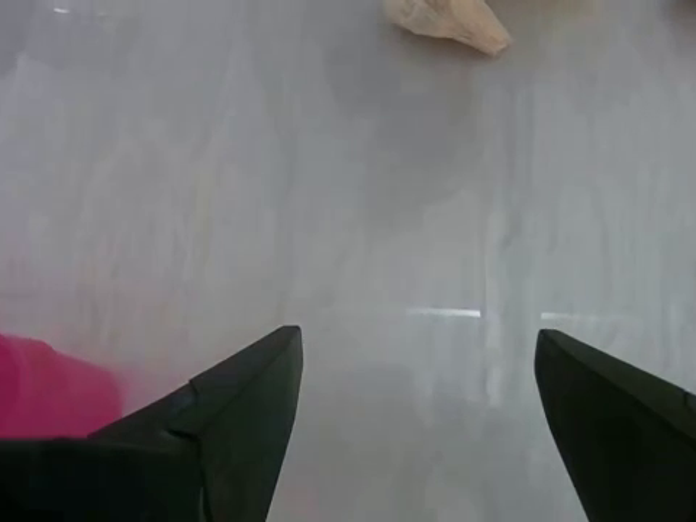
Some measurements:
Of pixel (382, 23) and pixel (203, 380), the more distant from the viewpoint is pixel (382, 23).
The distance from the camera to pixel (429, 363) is 184 mm.
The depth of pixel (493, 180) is 205 mm.
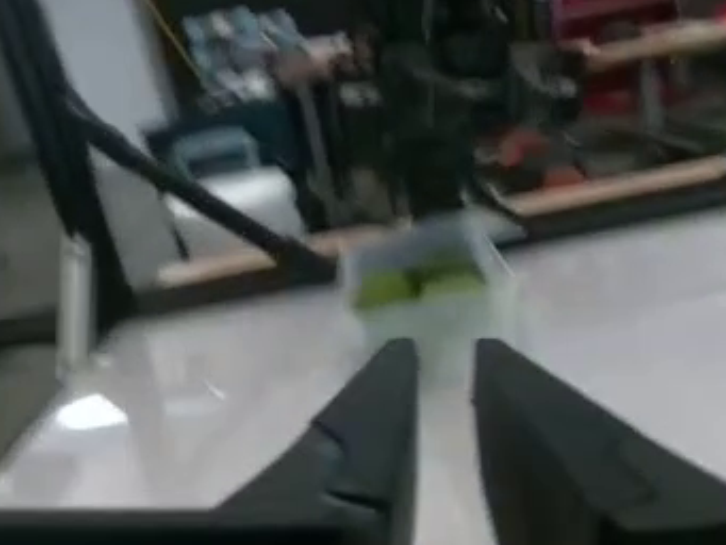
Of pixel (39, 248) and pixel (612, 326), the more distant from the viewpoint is pixel (39, 248).
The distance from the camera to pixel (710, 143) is 2213 mm.
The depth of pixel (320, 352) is 582 mm.
